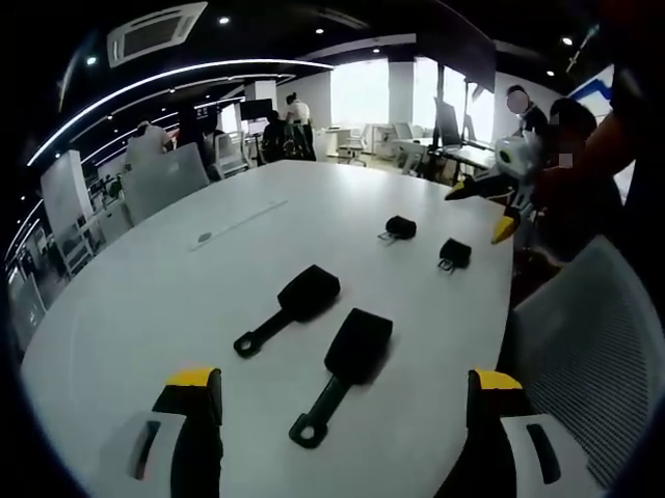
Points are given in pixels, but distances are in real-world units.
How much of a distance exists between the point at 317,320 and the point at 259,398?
0.396ft

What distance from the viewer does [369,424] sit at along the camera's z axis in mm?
165

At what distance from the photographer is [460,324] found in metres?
0.247

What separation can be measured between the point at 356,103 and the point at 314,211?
193.54 inches

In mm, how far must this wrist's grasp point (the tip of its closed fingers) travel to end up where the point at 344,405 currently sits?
101

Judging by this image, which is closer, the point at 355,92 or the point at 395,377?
the point at 395,377

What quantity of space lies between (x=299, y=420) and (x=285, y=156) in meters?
3.438

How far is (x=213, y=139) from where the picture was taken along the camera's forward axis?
7.190 ft

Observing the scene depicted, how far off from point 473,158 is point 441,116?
0.239 m

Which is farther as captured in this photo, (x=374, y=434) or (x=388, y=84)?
(x=388, y=84)

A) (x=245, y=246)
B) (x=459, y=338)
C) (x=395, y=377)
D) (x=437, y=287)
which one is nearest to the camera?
(x=395, y=377)

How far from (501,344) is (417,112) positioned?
467.3cm

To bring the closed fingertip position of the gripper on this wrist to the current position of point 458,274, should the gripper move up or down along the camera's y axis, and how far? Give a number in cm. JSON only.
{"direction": "up", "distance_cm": 4.6}

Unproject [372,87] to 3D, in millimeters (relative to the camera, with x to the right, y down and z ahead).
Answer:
(618, -3839, 3539)

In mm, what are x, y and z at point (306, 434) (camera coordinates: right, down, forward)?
(-35, 155, 158)

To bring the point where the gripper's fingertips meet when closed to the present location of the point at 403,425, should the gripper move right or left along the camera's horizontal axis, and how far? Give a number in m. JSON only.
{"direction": "right", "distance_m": 0.053}

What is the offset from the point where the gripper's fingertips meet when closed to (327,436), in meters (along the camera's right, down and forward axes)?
(-0.018, 0.096, 0.041)

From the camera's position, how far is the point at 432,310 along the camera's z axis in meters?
0.269

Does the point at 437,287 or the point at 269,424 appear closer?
the point at 269,424

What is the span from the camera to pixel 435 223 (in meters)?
0.454

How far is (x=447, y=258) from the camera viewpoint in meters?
0.350

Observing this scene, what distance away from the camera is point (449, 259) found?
34.8cm

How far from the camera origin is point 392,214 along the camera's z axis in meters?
0.490

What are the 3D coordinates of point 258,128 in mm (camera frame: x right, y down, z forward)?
(-1593, -2586, 3291)

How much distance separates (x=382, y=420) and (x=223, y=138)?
10.761ft

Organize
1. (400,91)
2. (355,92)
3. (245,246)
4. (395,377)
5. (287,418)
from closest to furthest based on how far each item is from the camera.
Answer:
(287,418)
(395,377)
(245,246)
(400,91)
(355,92)

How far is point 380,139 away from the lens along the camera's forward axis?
3.915 m
